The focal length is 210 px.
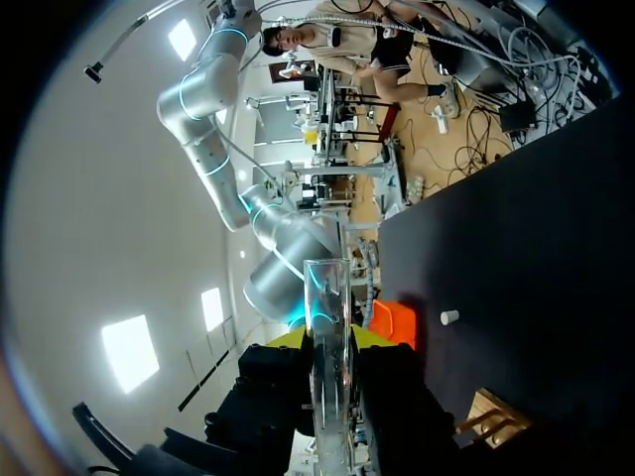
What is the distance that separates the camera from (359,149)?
3.625m

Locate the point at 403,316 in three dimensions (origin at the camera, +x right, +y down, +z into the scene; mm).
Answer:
(165, 150, 427)

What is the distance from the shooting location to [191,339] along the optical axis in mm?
2095

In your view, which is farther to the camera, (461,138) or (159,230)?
(159,230)

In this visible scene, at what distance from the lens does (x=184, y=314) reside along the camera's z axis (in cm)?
205.3

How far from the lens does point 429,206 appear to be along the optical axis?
0.369m

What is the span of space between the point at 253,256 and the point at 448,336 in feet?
17.258

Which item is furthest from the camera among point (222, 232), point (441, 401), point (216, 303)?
point (222, 232)

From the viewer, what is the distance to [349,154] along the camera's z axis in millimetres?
4576

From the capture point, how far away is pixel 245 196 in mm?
585

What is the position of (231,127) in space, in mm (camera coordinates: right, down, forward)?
(-2099, -2636, 3674)

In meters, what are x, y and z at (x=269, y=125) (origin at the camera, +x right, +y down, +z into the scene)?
(-1.732, -3.624, 5.259)

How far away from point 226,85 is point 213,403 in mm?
3444

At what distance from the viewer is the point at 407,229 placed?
478mm

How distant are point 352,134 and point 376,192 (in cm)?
82.4

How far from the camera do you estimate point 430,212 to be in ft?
1.206

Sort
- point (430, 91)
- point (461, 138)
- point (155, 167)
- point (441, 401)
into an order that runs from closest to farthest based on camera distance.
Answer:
1. point (441, 401)
2. point (430, 91)
3. point (461, 138)
4. point (155, 167)

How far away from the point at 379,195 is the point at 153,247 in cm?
264.0

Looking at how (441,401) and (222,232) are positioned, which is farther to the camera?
(222,232)

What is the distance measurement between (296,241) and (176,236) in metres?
2.505

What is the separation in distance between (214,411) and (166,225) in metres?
2.622

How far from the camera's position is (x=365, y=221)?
3.720 metres
